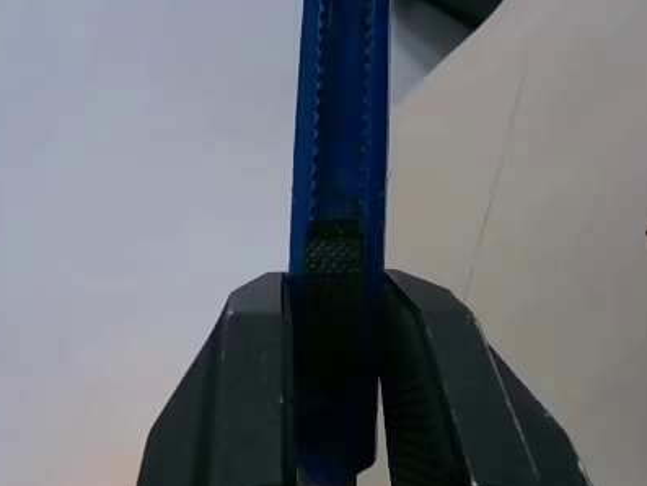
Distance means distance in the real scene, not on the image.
* **range the spot at pixel (362, 250) to the spot at pixel (515, 119):** 49.2 cm.
* **the spot at pixel (318, 25) z-depth:** 10.3 cm.
* **the spot at pixel (369, 183)–the spot at pixel (507, 204) distance:** 39.1 cm.
* **viewer distance to the spot at pixel (497, 163):** 52.0 cm.
* **camera distance the spot at pixel (515, 119) minus the spot at pixel (362, 250):** 45.6 cm.
* **the spot at pixel (209, 357)–the spot at pixel (318, 25) distance:** 5.8 cm.
